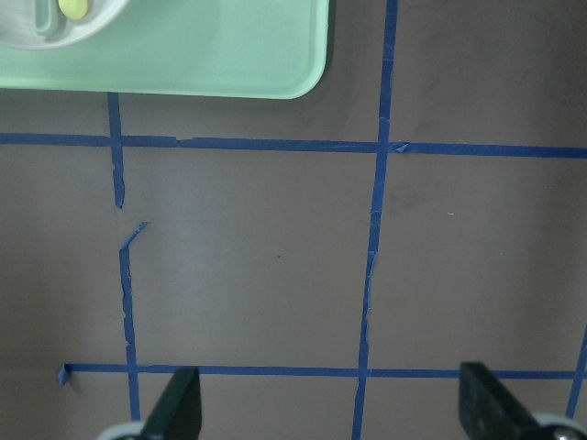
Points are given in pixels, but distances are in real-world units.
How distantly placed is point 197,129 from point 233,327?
203 mm

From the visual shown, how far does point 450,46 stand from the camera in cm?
37.3

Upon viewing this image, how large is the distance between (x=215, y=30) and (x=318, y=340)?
0.315 metres

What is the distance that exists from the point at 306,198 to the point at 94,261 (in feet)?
0.714

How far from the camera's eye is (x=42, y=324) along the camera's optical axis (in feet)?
1.430

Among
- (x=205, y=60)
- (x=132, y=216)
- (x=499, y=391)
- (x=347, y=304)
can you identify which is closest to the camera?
(x=499, y=391)

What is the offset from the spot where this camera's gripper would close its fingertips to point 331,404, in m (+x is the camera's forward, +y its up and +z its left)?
(0.310, -0.145, -0.028)

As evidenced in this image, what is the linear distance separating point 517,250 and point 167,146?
1.168 feet

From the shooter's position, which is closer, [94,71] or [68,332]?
[94,71]

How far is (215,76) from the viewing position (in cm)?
37.3

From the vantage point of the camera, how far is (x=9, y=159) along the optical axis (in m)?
0.390

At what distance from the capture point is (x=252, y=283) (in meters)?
0.429

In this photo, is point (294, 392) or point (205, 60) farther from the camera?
point (294, 392)

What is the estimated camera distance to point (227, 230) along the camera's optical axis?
0.414 m

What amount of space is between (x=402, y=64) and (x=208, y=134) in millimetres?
184

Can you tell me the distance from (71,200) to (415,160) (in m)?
0.325

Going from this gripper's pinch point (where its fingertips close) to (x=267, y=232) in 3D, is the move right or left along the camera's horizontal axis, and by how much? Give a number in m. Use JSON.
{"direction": "left", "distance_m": 0.039}

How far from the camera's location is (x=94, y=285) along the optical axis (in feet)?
1.396

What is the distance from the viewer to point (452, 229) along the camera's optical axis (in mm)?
418

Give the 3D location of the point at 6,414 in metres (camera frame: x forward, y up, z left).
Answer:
(0.464, -0.213, 0.316)

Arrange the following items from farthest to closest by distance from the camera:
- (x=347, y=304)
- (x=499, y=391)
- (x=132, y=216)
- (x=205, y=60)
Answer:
(x=347, y=304) → (x=132, y=216) → (x=205, y=60) → (x=499, y=391)

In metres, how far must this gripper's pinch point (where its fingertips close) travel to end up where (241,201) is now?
0.265

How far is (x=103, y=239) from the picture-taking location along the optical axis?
0.413 meters

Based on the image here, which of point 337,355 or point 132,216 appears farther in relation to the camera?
point 337,355

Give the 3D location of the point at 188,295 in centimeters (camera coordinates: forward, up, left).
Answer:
(43.1, -7.5, 10.8)

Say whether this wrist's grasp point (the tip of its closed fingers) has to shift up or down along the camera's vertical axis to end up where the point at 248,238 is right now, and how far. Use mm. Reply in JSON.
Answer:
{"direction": "up", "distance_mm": 41}

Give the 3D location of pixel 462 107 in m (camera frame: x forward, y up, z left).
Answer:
(0.387, 0.104, -0.153)
